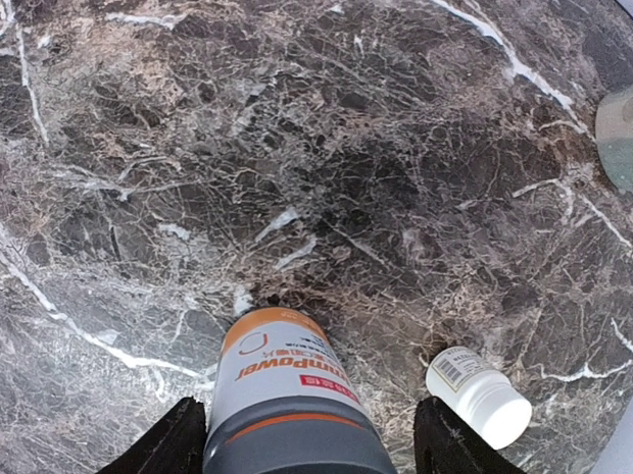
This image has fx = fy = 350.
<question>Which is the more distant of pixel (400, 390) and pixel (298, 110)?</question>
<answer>Pixel (400, 390).</answer>
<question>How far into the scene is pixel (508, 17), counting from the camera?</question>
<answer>Approx. 168 mm.</answer>
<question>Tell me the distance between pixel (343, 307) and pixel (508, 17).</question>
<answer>Approx. 204 mm.</answer>
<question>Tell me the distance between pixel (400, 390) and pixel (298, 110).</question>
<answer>Approx. 158 mm.</answer>
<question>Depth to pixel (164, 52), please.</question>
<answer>Approx. 144 mm.</answer>
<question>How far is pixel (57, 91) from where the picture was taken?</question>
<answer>Approx. 137 mm.</answer>
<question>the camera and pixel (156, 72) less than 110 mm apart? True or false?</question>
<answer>False.</answer>
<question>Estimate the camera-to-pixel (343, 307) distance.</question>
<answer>Approx. 170 mm.</answer>
